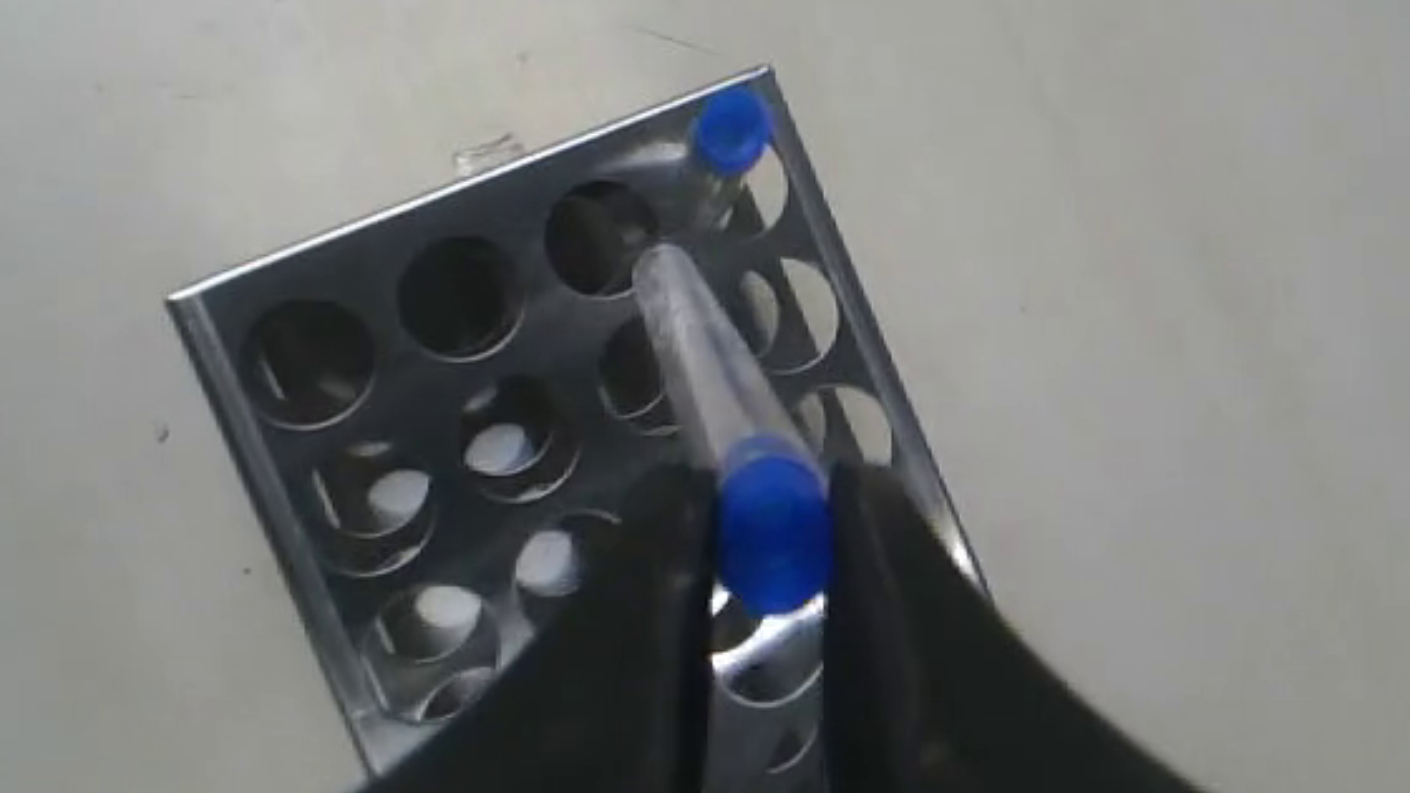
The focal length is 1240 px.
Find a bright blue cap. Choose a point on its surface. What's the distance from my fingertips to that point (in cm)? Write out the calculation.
Where the fingertips would meet: at (774, 555), depth ≈ 12.0 cm
Bright blue cap: at (736, 119), depth ≈ 19.0 cm
Ahead = object depth - fingertip depth = 19.0 - 12.0 = 7.0 cm
Right of the fingertips ≈ -0.6 cm
Down from the fingertips ≈ -4.8 cm
Straight-line distance = sqrt(ahead^2 + right^2 + down^2) = sqrt(7.0^2 + (-0.6)^2 + (-4.8)^2) = 8.5 cm
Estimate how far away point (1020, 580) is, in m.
0.329
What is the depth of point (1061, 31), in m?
0.348
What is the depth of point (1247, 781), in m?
0.342
